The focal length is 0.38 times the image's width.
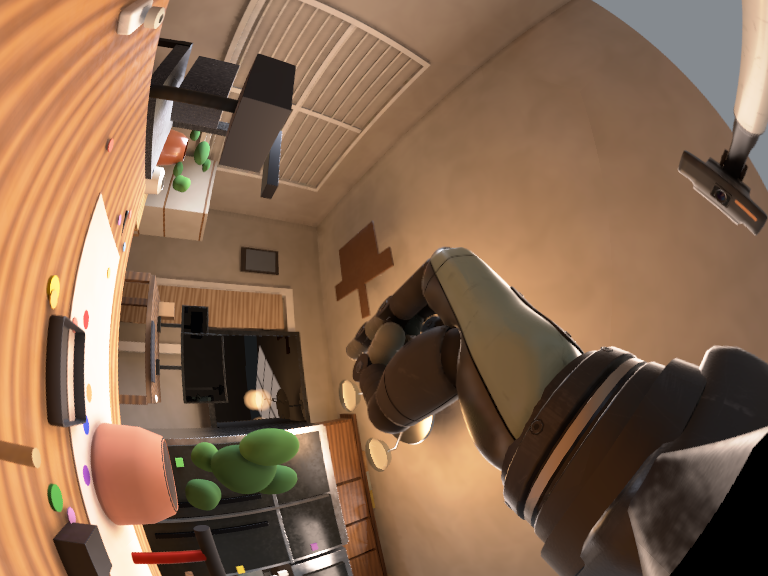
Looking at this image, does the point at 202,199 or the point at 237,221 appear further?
the point at 237,221

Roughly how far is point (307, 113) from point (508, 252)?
218.1cm

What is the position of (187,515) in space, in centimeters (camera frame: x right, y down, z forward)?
(-147.2, 170.4, 133.7)

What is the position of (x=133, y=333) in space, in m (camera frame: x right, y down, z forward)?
(-2.727, 0.495, 2.307)

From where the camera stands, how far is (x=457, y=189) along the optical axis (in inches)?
89.21

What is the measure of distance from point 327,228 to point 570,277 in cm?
331.4

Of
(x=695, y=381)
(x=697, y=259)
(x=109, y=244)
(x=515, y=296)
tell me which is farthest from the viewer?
(x=697, y=259)

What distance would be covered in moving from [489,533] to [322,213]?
14.039 feet

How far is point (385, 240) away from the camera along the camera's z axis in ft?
9.778

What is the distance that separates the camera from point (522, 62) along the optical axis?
170.7 centimetres

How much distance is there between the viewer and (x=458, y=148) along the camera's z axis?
2267mm

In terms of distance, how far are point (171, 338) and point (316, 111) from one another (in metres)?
2.833

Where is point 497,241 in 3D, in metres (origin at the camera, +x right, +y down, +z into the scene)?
(0.812, -0.333, 1.953)

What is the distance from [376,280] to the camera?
3050mm

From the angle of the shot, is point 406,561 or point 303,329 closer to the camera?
point 406,561

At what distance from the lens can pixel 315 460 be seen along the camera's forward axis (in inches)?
85.34

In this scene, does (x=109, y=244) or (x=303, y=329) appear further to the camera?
(x=303, y=329)

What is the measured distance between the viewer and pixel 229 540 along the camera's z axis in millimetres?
1426

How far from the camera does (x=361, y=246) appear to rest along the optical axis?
9.236 ft

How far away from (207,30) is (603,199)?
3.004m

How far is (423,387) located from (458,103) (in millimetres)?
2872

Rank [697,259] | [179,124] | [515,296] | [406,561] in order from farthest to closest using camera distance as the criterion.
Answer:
1. [406,561]
2. [179,124]
3. [697,259]
4. [515,296]

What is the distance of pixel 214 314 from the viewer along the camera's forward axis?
2.877m
